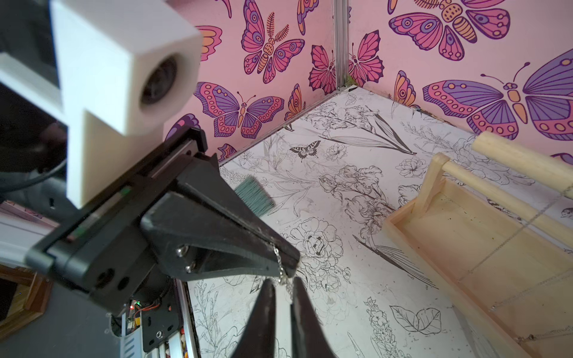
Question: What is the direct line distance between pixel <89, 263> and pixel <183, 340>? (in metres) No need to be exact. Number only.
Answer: 0.39

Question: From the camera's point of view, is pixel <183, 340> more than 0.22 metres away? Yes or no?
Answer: Yes.

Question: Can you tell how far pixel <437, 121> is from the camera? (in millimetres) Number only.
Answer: 520

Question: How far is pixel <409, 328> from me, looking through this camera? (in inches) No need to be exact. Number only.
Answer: 12

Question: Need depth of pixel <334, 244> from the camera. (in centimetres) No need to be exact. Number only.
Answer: 39

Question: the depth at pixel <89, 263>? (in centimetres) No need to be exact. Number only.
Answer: 8

